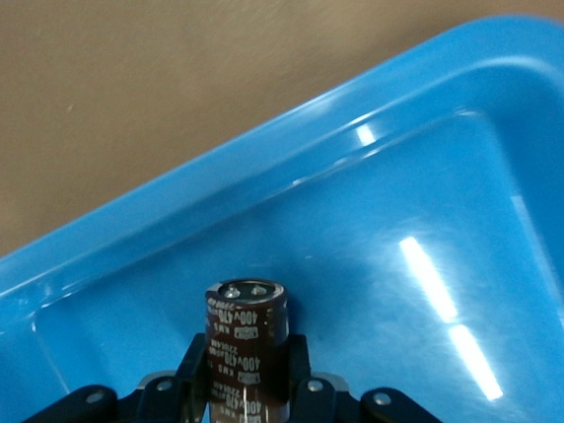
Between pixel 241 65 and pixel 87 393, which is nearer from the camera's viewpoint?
pixel 87 393

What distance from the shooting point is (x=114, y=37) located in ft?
0.507

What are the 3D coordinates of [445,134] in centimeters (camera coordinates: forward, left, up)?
(14.6, -6.1, 2.9)

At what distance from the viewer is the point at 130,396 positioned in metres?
0.118

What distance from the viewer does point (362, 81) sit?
11.8 cm

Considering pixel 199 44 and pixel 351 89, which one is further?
pixel 199 44

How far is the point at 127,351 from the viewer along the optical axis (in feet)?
0.552

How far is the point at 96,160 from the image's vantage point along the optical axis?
16.2 centimetres

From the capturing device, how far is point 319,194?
0.152 m

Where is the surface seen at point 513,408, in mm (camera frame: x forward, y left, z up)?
(158, -97, -83)

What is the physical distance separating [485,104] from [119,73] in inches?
5.56

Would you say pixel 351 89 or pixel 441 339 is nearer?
pixel 351 89

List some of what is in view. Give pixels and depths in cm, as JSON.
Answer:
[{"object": "tray floor", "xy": [368, 280], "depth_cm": 15.6}, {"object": "dark brown capacitor", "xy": [245, 354], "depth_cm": 13.1}]

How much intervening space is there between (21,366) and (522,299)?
0.212 metres

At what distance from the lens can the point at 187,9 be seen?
151mm

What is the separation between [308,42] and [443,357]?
0.452 ft

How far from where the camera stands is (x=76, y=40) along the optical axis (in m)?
0.156

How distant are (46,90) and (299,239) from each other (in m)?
0.123
